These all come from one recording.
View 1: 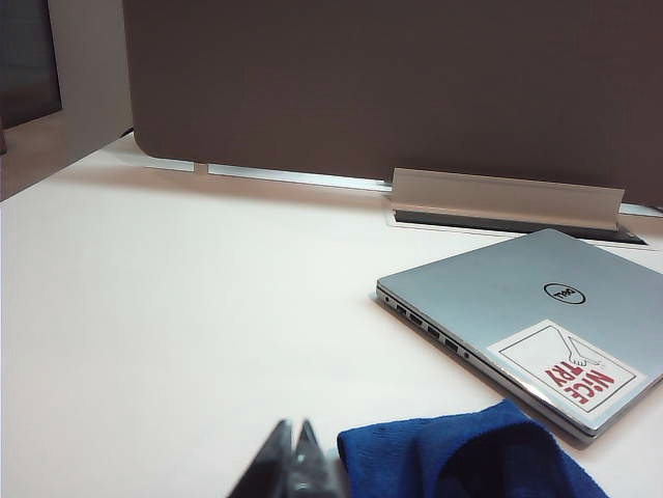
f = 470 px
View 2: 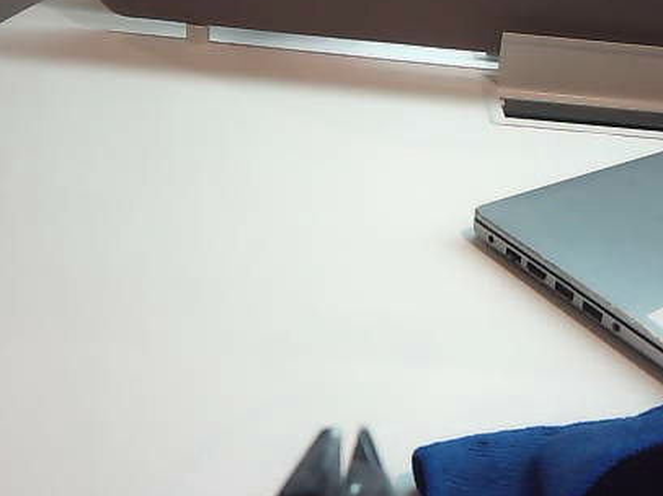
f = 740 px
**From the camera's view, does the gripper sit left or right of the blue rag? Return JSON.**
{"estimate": "left"}

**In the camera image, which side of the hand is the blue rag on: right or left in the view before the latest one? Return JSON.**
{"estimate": "right"}

